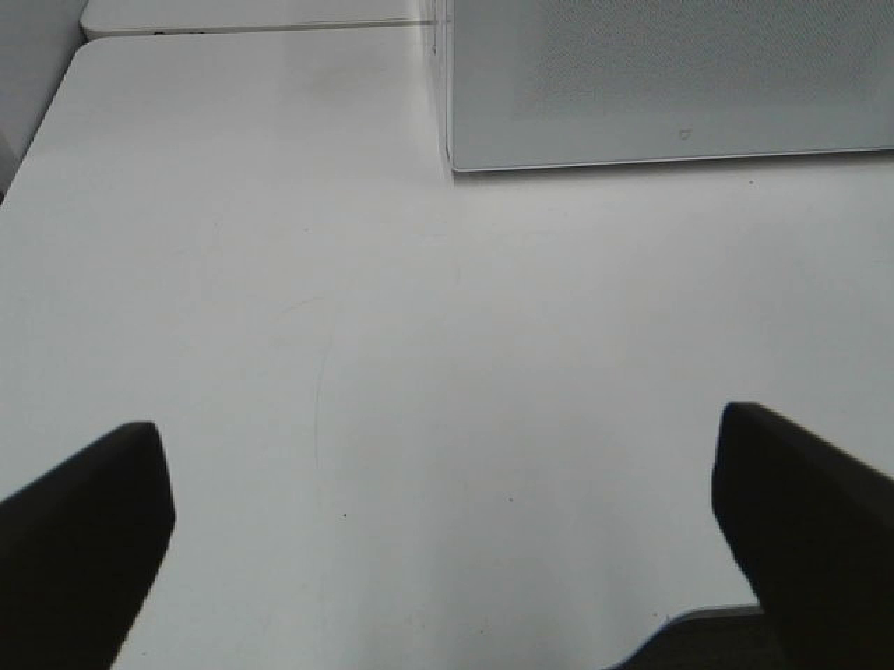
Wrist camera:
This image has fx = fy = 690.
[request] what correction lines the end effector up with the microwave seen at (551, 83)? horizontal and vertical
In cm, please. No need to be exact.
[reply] 8 centimetres right / 5 centimetres up.
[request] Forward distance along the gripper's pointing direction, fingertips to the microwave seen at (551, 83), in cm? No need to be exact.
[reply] Approximately 40 centimetres.
